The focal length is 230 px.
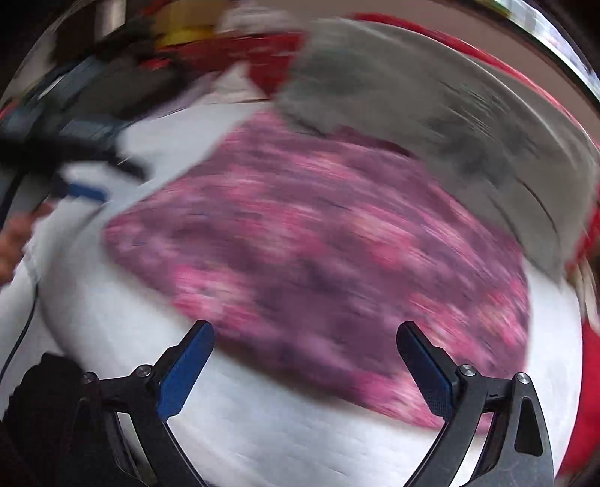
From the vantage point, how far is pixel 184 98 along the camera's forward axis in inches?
17.47

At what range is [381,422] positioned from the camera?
0.12m

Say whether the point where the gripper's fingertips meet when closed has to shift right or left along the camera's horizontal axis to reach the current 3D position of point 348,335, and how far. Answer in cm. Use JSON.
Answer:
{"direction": "right", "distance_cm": 2.8}

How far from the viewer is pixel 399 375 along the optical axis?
127 millimetres

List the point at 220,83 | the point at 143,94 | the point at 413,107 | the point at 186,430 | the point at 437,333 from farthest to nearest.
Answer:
the point at 220,83 → the point at 143,94 → the point at 413,107 → the point at 437,333 → the point at 186,430

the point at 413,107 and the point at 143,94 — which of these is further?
the point at 143,94

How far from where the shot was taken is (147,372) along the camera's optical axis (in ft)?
0.20

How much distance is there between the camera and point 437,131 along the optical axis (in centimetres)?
24.8

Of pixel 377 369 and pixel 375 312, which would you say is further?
pixel 375 312

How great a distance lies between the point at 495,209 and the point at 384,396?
299 millimetres

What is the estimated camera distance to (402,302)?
6.19 inches

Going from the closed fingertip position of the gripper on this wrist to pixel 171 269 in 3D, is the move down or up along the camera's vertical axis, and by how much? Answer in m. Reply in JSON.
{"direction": "up", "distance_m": 0.026}

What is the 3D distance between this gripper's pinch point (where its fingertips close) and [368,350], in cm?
4.9

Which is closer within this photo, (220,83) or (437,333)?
(437,333)

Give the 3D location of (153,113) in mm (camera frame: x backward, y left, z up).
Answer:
(-404, 379, 358)

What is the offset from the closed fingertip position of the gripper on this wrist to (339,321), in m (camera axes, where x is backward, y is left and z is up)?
(-0.017, -0.022, -0.007)

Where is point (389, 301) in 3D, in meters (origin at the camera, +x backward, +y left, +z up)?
(-0.157, -0.062, -0.033)

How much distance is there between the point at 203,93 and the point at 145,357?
64.2 centimetres

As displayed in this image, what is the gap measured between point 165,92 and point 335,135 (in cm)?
47.2

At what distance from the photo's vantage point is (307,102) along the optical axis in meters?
0.31

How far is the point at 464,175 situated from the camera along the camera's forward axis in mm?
251

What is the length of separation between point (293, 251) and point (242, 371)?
0.09m

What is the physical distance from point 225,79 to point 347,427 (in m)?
0.75

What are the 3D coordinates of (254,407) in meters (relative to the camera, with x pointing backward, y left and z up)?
(-0.123, 0.032, -0.098)

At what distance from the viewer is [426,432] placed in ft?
0.39

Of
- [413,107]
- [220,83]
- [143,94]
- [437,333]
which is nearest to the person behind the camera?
[437,333]

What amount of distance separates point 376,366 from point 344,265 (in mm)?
76
